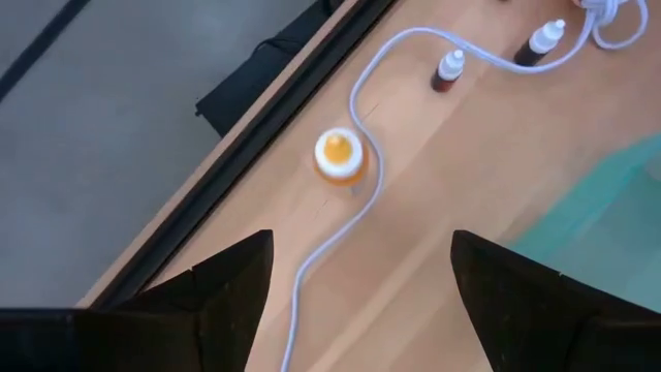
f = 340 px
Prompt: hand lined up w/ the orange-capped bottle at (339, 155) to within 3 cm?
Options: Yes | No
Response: Yes

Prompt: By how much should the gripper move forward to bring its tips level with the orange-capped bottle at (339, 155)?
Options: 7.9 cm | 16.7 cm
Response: 7.9 cm

